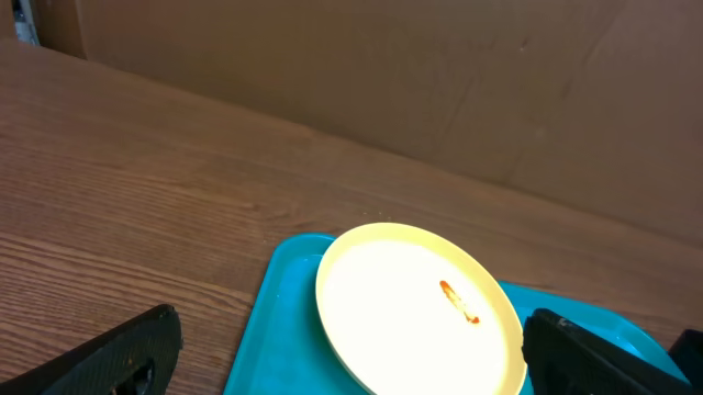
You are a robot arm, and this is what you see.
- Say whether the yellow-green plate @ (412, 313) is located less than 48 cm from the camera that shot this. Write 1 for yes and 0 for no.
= 1
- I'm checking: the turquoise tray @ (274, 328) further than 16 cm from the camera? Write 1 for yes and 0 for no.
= 1
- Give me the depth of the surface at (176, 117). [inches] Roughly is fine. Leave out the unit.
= 20
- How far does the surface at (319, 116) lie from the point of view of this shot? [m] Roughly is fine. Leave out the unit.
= 0.61
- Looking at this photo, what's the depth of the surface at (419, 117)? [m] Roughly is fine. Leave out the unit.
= 0.60
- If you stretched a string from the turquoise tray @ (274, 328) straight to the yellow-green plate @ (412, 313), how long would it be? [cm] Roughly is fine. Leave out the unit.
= 12
